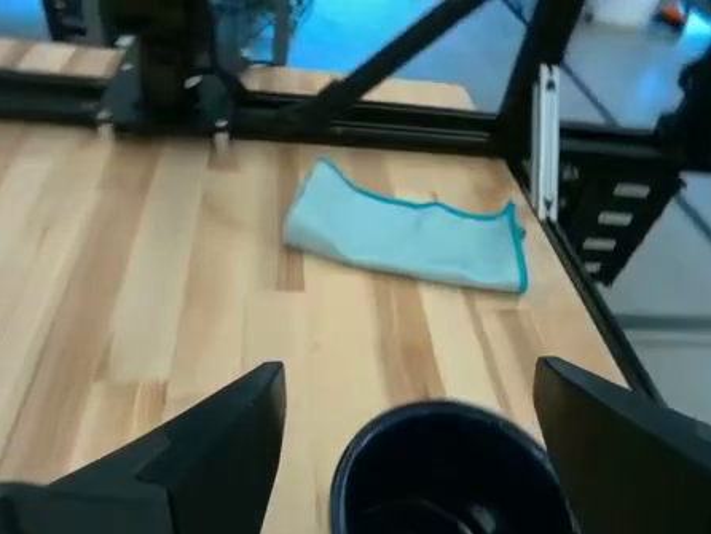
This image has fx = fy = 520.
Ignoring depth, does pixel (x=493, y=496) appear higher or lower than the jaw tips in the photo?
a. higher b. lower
b
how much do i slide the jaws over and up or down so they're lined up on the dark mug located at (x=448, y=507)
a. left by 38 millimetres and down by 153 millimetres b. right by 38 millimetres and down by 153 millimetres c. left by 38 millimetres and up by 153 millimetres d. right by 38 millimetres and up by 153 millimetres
b
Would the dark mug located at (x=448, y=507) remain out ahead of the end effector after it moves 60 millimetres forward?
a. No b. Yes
b
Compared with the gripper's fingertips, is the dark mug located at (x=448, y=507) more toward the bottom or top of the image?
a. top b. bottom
b
